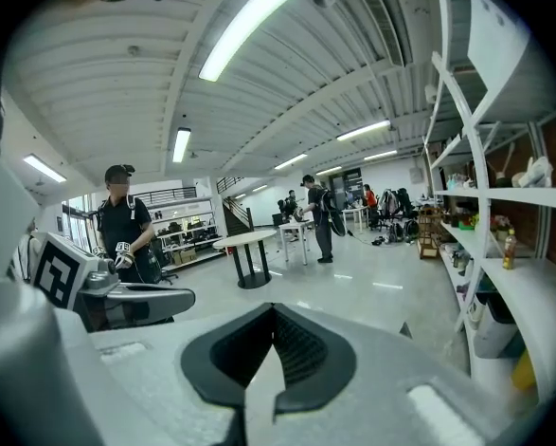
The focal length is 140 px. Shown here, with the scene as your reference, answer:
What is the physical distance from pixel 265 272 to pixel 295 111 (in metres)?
2.88

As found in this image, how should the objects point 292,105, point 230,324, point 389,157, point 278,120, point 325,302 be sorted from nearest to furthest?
point 230,324 < point 325,302 < point 292,105 < point 278,120 < point 389,157

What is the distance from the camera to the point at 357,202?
4.66 metres

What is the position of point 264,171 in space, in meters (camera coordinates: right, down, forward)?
(-0.458, -1.816, 4.884)

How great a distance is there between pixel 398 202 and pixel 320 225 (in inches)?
136.77

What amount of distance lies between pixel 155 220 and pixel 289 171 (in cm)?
431.3

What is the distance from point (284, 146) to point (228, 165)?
5.925ft

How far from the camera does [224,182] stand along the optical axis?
16.811 feet

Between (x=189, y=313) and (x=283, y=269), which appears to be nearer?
(x=189, y=313)

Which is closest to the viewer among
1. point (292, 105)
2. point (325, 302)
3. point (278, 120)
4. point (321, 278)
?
point (325, 302)

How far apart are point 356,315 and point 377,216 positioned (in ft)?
13.23

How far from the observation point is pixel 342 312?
3.840ft

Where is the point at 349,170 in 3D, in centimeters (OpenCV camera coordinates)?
(269.8, -202.5, 502.5)

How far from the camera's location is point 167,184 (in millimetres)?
6024

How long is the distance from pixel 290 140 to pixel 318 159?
6.338ft

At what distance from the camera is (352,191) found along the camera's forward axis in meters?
5.03

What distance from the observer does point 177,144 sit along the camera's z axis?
2.01m

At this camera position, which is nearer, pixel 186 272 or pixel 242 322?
pixel 242 322

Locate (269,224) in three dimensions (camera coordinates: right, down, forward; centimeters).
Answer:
(-29.9, 5.0, 501.6)

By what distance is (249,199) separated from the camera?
5286mm

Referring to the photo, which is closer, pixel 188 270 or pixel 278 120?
pixel 278 120

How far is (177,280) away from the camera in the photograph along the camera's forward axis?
2577 millimetres

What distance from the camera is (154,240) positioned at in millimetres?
2695
